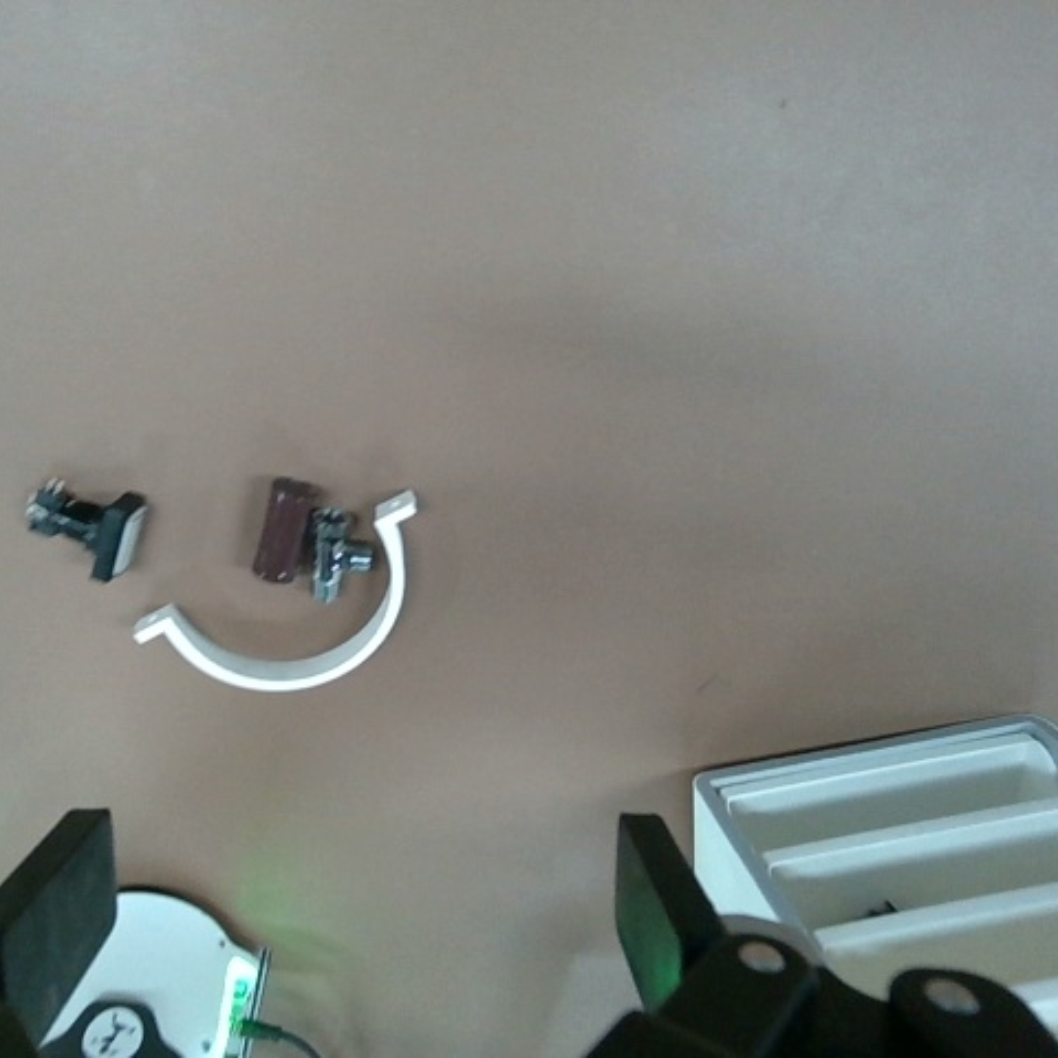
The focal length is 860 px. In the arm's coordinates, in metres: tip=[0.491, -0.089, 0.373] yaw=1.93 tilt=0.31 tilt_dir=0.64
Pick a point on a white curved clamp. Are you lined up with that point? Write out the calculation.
White curved clamp: pixel (228, 666)
Going straight down, the gripper lands at: (343, 403)
Offset right in the picture ~ -0.086 m
Offset up in the picture ~ -0.171 m
Picture right, in the arm's axes = (cos(yaw), sin(yaw)) = (cos(1.93), sin(1.93)) = (-0.352, 0.936)
Picture up, in the arm's axes = (-sin(yaw), cos(yaw)) = (-0.936, -0.352)
Move = offset right * picture right + offset up * picture up = -0.086 * (-0.352, 0.936) + (-0.171) * (-0.936, -0.352) = (0.190, -0.020) m
New position = tip + move = (0.491, -0.089) + (0.190, -0.020) = (0.681, -0.109) m
Distance to move = sqrt(0.190**2 + (-0.020)**2) = 0.191 m
Lined up (within 0.02 m)? 0.191 >= 0.02, so no
